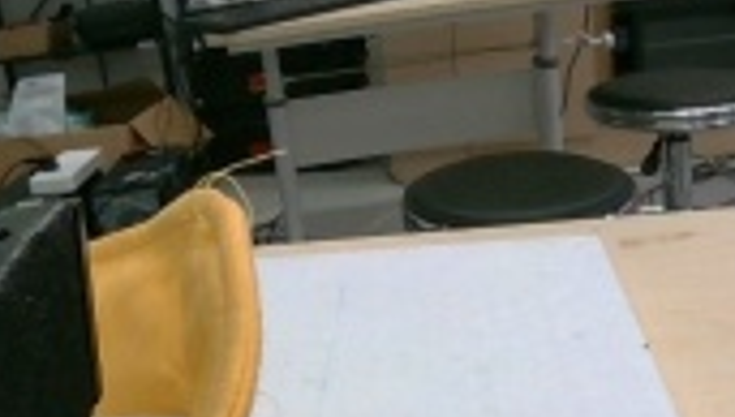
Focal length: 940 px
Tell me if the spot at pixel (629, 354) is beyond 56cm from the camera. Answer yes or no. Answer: No
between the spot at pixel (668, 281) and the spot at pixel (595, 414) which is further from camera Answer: Looking at the spot at pixel (668, 281) and the spot at pixel (595, 414), the one further back is the spot at pixel (668, 281).
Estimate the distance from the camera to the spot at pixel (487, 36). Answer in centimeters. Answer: The camera depth at the spot at pixel (487, 36) is 256.0cm.
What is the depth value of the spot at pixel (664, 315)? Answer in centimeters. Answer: The spot at pixel (664, 315) is at a depth of 42.7cm.
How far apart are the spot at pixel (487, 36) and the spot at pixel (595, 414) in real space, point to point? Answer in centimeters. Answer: The segment joining the spot at pixel (487, 36) and the spot at pixel (595, 414) has a length of 231.3cm.
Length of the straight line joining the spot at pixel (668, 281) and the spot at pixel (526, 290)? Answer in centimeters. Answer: The Euclidean distance from the spot at pixel (668, 281) to the spot at pixel (526, 290) measures 8.3cm.
